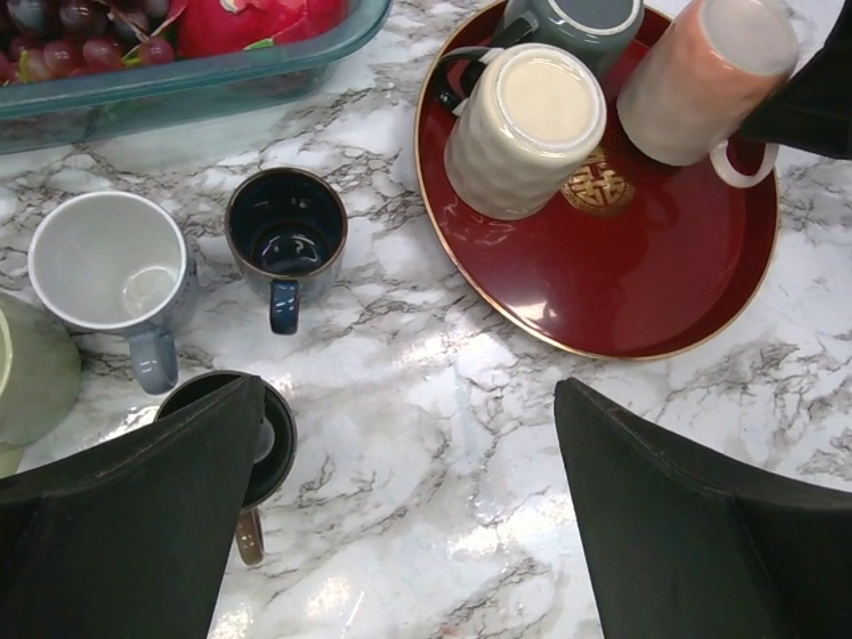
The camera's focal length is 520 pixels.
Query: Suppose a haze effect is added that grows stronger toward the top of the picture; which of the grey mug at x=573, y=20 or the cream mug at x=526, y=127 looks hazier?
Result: the grey mug
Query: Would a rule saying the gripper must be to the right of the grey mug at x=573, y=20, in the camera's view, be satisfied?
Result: no
